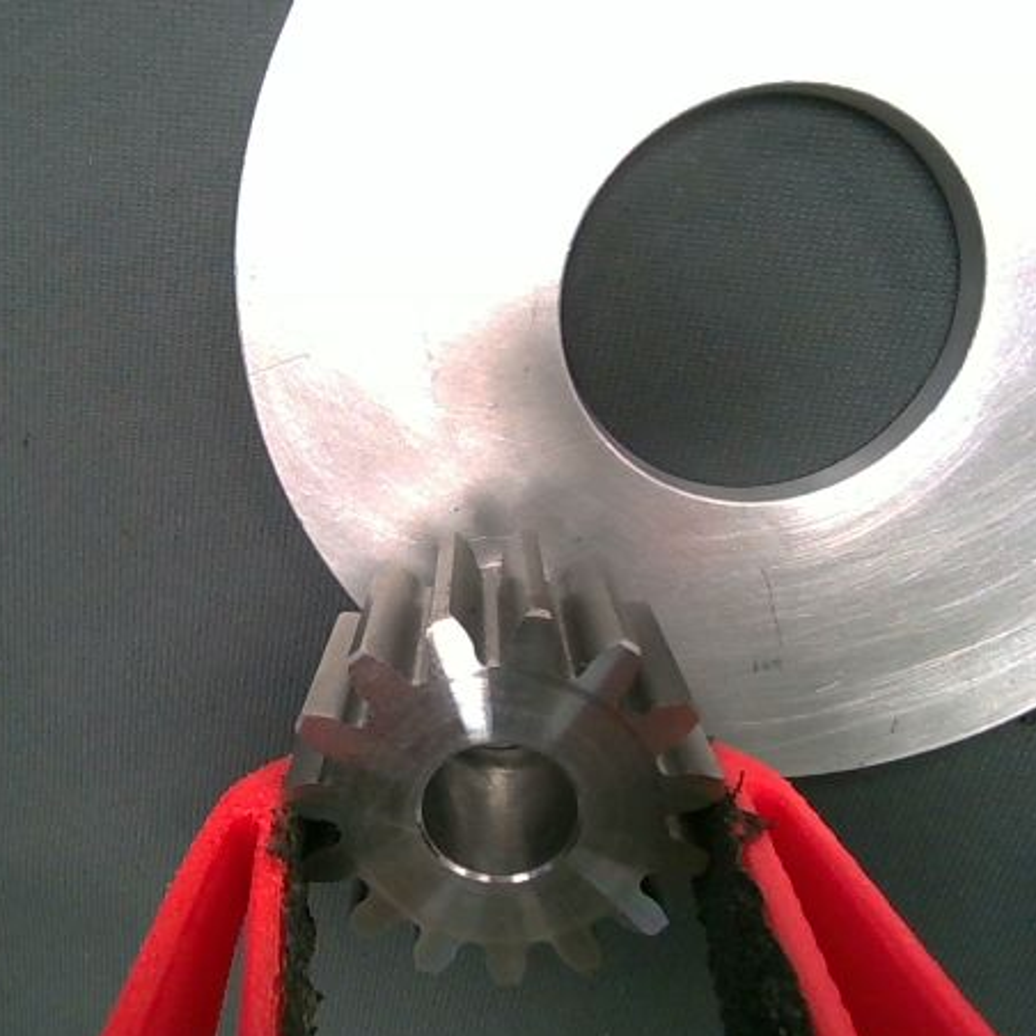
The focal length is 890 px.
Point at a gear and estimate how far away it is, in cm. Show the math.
Location: (493, 768)
Opposite edges: (326, 651), (669, 875)
Apparent span = √((669 - 326)² + (875 - 651)²) = 410 px
True span ≈ 4.0 cm
Depth = focal length × true span / apparent span = 890 × 4.0 / 410 = 8.7 cm
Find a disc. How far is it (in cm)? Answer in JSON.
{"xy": [436, 390], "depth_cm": 11.7}
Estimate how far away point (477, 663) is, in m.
0.079
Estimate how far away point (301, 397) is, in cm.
11.9
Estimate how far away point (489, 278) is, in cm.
11.1
